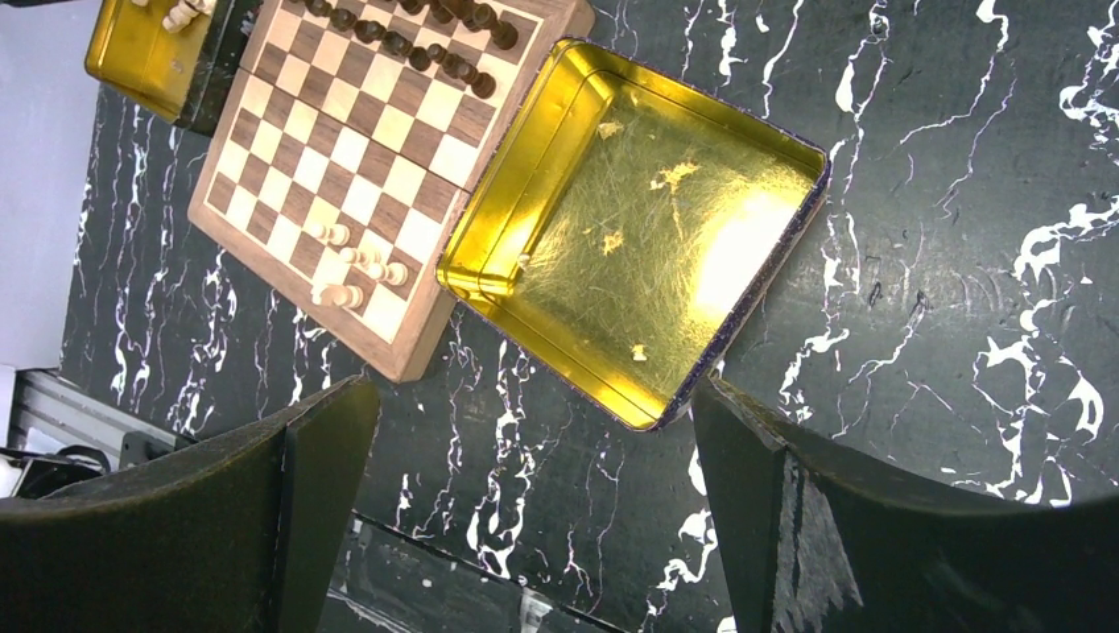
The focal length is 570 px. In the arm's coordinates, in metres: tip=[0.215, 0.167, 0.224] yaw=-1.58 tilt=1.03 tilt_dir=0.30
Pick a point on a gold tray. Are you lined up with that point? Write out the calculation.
Gold tray: pixel (643, 205)
Going straight down, the gripper lands at: (705, 376)
Gap right in the image ≈ -0.033 m
Gap up in the image ≈ 0.106 m
Image right, in the arm's axes = (cos(yaw), sin(yaw)) = (cos(-1.58), sin(-1.58)) = (-0.009, -1.000)
Image up, in the arm's axes = (-sin(yaw), cos(yaw)) = (1.000, -0.009)
Move = gap right × image right + gap up × image up = -0.033 × (-0.009, -1.000) + 0.106 × (1.000, -0.009) = (0.106, 0.032) m
New position = tip + move = (0.215, 0.167) + (0.106, 0.032) = (0.321, 0.199) m
Length of the move = √(0.106² + 0.032²) = 0.111 m
Lined up (within 0.02 m)? 0.111 ≥ 0.02, so no
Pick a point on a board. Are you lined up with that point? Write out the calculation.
Board: pixel (355, 144)
Going straight down, the gripper lands at: (705, 376)
Gap right in the image ≈ -0.247 m
Gap up in the image ≈ 0.175 m
Image right, in the arm's axes = (cos(yaw), sin(yaw)) = (cos(-1.58), sin(-1.58)) = (-0.009, -1.000)
Image up, in the arm's axes = (-sin(yaw), cos(yaw)) = (1.000, -0.009)
Move = gap right × image right + gap up × image up = -0.247 × (-0.009, -1.000) + 0.175 × (1.000, -0.009) = (0.177, 0.245) m
New position = tip + move = (0.215, 0.167) + (0.177, 0.245) = (0.392, 0.412) m
Length of the move = √(0.177² + 0.245²) = 0.302 m
Lined up (within 0.02 m)? 0.302 ≥ 0.02, so no
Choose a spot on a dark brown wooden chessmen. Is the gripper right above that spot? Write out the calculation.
Dark brown wooden chessmen: pixel (503, 32)
Going straight down, the gripper lands at: (705, 376)
Gap right in the image ≈ -0.114 m
Gap up in the image ≈ 0.223 m
Image right, in the arm's axes = (cos(yaw), sin(yaw)) = (cos(-1.58), sin(-1.58)) = (-0.009, -1.000)
Image up, in the arm's axes = (-sin(yaw), cos(yaw)) = (1.000, -0.009)
Move = gap right × image right + gap up × image up = -0.114 × (-0.009, -1.000) + 0.223 × (1.000, -0.009) = (0.224, 0.112) m
New position = tip + move = (0.215, 0.167) + (0.224, 0.112) = (0.439, 0.279) m
Length of the move = √(0.224² + 0.112²) = 0.250 m
Lined up (within 0.02 m)? 0.250 ≥ 0.02, so no
